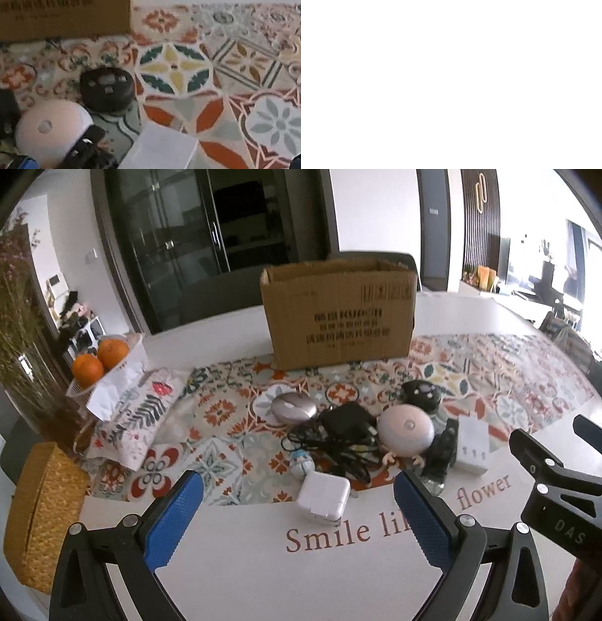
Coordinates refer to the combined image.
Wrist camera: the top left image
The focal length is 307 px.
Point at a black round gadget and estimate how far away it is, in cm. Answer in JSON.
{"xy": [107, 86], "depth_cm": 28.4}
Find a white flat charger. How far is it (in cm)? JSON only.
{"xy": [154, 168], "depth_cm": 23.1}
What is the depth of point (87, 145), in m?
0.21
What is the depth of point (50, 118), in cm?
24.1
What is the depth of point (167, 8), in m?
0.45
